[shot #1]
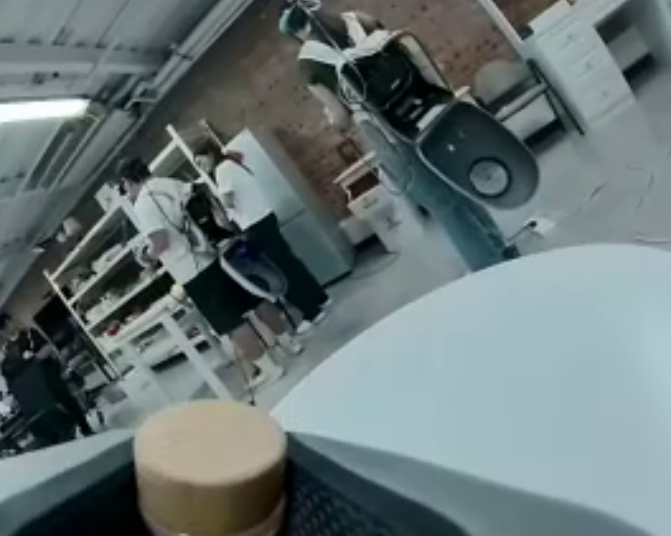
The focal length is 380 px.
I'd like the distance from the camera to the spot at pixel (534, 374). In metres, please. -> Approx. 0.32 m
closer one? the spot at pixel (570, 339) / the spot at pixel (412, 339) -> The spot at pixel (570, 339)
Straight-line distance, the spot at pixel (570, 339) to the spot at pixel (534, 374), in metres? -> Approx. 0.04 m
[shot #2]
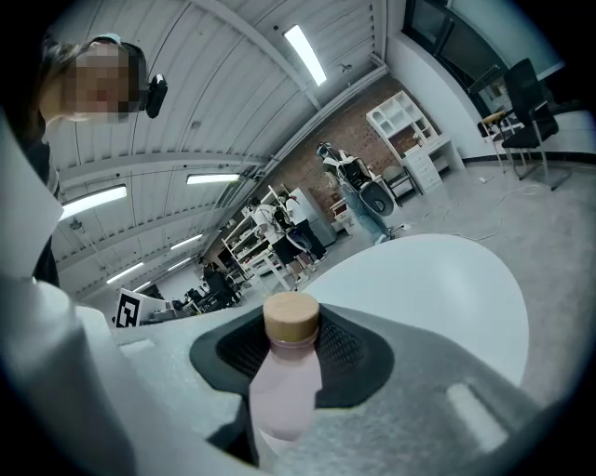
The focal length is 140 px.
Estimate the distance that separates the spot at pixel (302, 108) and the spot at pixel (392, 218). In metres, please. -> Approx. 2.97 m
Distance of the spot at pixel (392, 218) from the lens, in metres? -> Approx. 2.20 m
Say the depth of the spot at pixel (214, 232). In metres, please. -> Approx. 4.90 m
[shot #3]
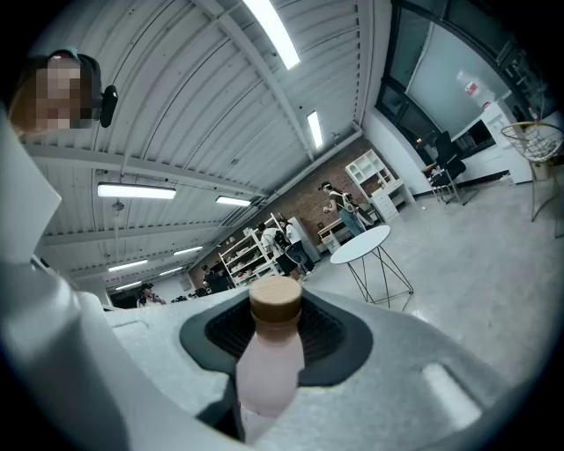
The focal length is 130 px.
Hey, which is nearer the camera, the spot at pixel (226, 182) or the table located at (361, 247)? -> The table located at (361, 247)
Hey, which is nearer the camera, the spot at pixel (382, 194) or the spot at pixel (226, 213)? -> The spot at pixel (382, 194)
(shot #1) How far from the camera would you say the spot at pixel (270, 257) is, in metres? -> Approx. 2.74 m
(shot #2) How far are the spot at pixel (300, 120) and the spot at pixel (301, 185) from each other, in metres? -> Approx. 1.66 m
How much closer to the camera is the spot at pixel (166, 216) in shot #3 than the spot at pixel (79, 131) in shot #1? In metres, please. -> 0.44 m
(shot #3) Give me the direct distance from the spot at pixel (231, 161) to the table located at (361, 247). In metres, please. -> Approx. 2.74 m
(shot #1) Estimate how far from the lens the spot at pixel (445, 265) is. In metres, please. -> Approx. 2.39 m
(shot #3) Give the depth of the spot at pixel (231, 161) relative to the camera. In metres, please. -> Approx. 2.56 m
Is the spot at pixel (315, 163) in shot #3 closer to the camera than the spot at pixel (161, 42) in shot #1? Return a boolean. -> False
